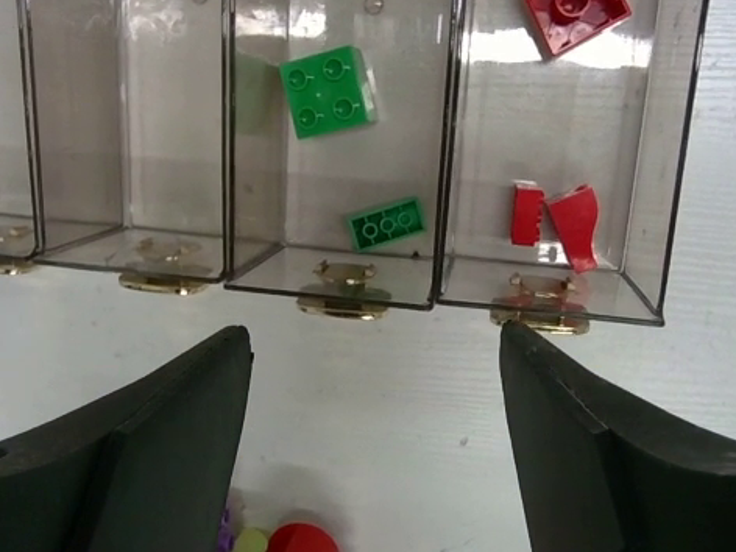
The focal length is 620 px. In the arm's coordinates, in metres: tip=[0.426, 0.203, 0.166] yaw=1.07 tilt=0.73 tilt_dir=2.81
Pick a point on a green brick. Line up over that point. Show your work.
Green brick: at (328, 92)
Going straight down, the gripper lands at: (430, 254)
Gap right in the picture ~ -0.039 m
Gap up in the picture ~ 0.070 m
Picture right, in the arm's axes = (cos(yaw), sin(yaw)) = (cos(1.07), sin(1.07)) = (0.480, 0.877)
Picture up, in the arm's axes = (-sin(yaw), cos(yaw)) = (-0.877, 0.480)
Move = gap right * picture right + gap up * picture up = -0.039 * (0.480, 0.877) + 0.070 * (-0.877, 0.480) = (-0.080, -0.001) m
Goal = tip + move = (0.426, 0.203) + (-0.080, -0.001) = (0.346, 0.202) m
Length of the move = sqrt((-0.080)**2 + (-0.001)**2) = 0.080 m
Already lined up (within 0.02 m)? 0.080 >= 0.02, so no
